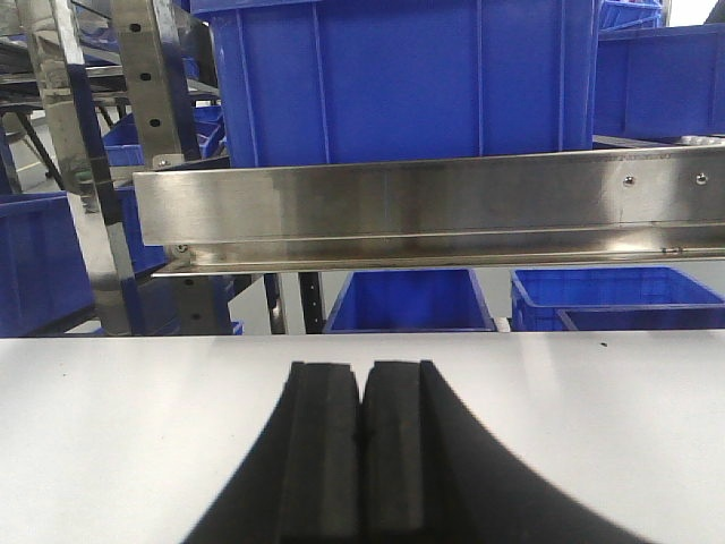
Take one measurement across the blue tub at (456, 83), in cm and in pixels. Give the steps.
Real span: about 33.1 cm
Edges: (220, 83), (595, 83)
Span in the image = 595 - 220 = 375 px
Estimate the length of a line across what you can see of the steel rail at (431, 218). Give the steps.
Real span: about 9.7 cm
Edges: (429, 160), (434, 265)
Span in the image = sqrt((434 - 429)^2 + (265 - 160)^2) = 105 px
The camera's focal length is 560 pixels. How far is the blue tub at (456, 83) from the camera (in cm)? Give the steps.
Depth = focal length * real span / span in the image = 560 * 33.1 / 375 = 49.4 cm
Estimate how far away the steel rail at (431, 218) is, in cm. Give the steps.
Depth = focal length * real span / span in the image = 560 * 9.7 / 105 = 51.7 cm
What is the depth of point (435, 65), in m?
0.481
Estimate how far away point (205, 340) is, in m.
0.577
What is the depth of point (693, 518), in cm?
33.4
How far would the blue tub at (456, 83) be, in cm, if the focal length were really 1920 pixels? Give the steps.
Depth = focal length * real span / span in the image = 1920 * 33.1 / 375 = 169.5 cm
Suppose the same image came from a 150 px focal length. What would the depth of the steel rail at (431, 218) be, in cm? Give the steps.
Depth = focal length * real span / span in the image = 150 * 9.7 / 105 = 13.9 cm
